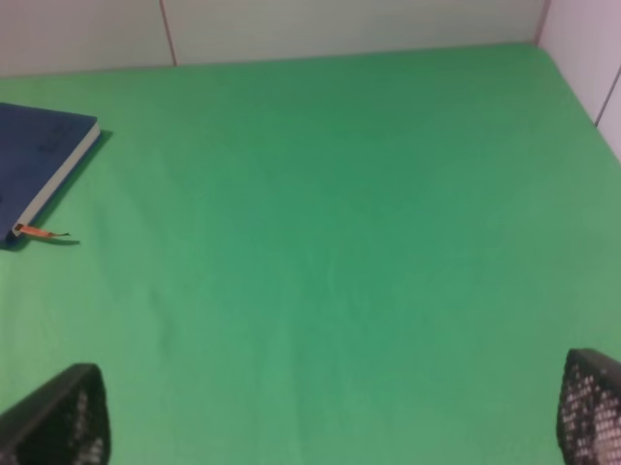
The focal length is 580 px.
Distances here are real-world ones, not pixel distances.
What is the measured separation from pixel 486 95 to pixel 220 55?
28.8 centimetres

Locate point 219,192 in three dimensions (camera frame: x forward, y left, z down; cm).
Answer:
(51.7, 7.8, -3.9)

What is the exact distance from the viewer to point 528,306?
1.408 feet

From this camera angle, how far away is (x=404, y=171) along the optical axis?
20.93 inches

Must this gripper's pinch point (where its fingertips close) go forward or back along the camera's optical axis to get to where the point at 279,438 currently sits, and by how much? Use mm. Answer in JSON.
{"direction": "forward", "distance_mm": 245}

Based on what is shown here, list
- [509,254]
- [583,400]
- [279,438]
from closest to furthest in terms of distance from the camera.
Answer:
[583,400]
[279,438]
[509,254]

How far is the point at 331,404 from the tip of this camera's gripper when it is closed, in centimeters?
27.1

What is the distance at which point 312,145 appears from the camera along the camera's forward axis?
559mm

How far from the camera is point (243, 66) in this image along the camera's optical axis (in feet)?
2.15

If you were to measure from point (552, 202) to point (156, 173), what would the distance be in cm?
34.9

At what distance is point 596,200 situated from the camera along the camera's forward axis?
503 millimetres

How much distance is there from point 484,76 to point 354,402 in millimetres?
412

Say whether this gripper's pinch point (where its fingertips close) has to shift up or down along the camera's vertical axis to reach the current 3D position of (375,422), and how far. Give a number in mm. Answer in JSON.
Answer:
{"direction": "down", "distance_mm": 87}

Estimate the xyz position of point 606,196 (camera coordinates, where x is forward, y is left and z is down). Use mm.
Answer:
(507, -257, -35)

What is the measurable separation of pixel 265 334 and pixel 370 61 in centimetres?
37.5

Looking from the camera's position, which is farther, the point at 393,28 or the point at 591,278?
the point at 393,28

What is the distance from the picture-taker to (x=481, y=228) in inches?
19.02

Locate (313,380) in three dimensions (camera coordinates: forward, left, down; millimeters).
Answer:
(391, -4, 96)

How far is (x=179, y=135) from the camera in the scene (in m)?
0.57

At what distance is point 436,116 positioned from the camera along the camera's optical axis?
1.928 ft

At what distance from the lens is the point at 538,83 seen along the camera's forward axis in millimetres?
624

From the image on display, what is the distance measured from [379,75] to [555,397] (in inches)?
15.35

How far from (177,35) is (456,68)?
304 millimetres

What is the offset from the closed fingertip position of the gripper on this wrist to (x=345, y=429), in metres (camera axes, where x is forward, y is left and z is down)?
(0.248, -0.019, 0.090)

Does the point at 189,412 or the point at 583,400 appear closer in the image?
the point at 583,400

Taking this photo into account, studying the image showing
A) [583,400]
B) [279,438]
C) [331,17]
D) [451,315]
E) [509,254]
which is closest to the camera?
[583,400]

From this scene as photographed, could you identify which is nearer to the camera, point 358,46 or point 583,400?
point 583,400
